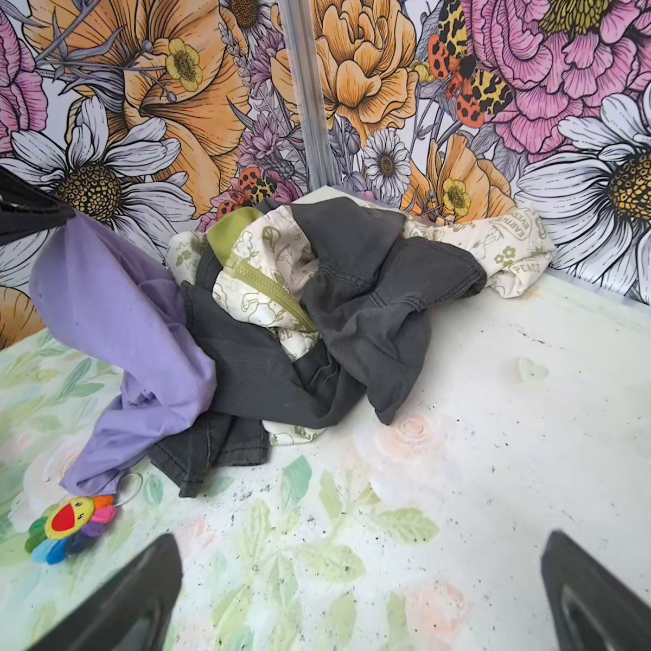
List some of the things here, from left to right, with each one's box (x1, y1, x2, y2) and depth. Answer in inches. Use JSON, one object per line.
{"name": "colorful flower keychain", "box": [24, 487, 138, 565], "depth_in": 13.1}
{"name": "dark gray pants", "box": [150, 199, 486, 497], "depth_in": 17.0}

